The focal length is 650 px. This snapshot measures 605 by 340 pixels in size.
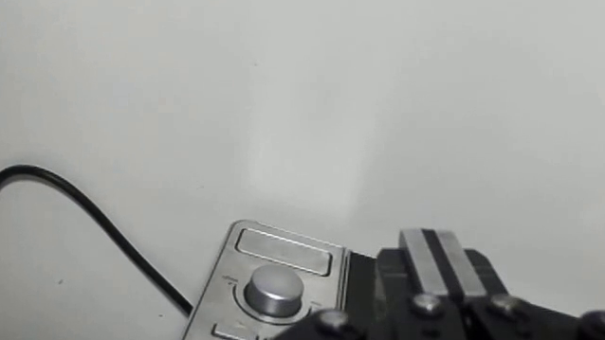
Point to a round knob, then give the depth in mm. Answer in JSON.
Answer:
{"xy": [273, 290], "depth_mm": 351}

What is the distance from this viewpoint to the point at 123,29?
0.399 metres

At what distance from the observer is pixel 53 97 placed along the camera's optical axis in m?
0.424

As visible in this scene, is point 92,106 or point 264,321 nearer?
point 264,321

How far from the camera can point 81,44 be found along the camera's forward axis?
1.332 ft

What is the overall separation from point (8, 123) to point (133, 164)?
8.7 cm

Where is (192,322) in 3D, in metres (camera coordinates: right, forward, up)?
(-0.057, 0.329, -0.078)

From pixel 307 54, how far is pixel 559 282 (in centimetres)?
23.0

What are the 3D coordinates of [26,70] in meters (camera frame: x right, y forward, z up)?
(-0.177, 0.418, 0.063)

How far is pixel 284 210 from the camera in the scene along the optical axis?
441 mm

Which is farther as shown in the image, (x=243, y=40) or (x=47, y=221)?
(x=47, y=221)

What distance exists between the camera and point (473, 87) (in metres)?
0.389

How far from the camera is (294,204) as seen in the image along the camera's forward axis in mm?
437

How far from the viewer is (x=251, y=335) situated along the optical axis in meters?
0.330

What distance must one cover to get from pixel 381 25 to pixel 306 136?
0.084 meters

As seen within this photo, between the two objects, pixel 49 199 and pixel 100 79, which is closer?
pixel 100 79

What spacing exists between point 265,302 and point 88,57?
0.192 metres

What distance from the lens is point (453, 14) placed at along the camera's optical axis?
37.3 centimetres
